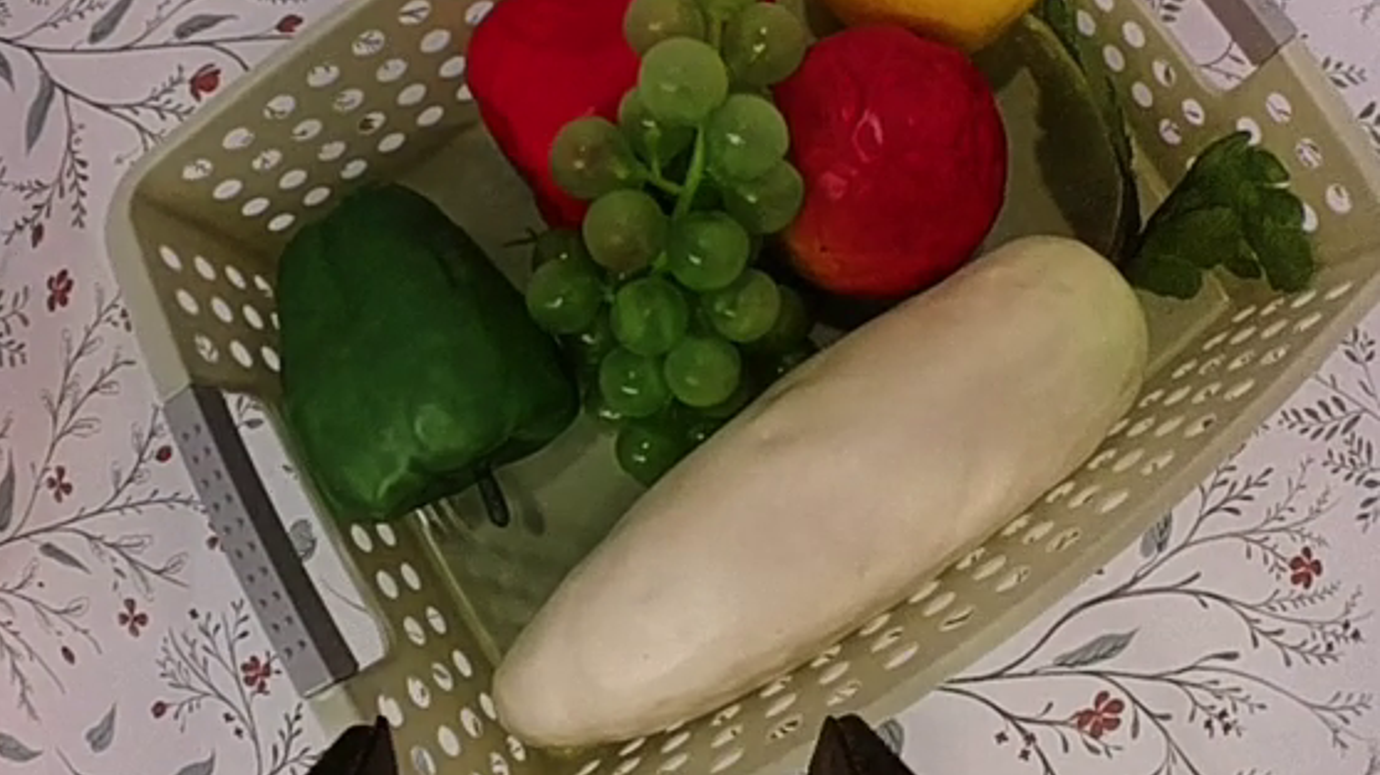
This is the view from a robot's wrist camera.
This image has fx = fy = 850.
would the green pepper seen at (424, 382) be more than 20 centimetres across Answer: nope
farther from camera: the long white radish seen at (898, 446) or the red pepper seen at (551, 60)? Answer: the red pepper
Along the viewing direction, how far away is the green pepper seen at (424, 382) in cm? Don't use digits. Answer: nineteen centimetres
